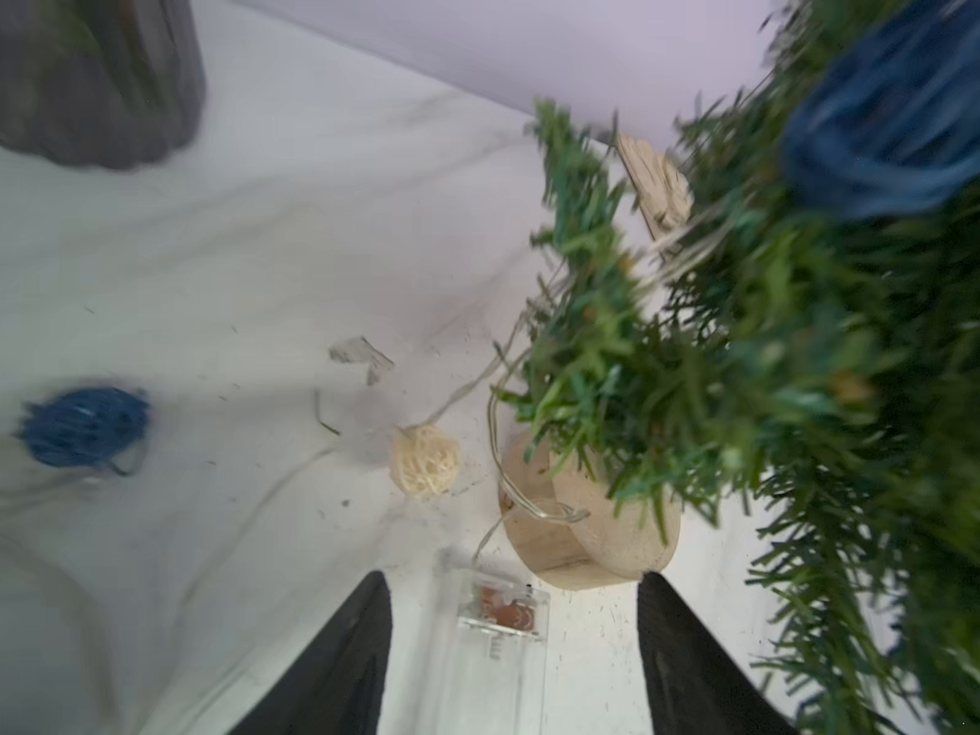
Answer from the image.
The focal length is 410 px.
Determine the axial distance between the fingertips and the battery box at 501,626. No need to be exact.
6 centimeters
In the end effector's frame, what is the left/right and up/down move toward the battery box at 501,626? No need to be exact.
Left by 1 centimeter and down by 10 centimeters
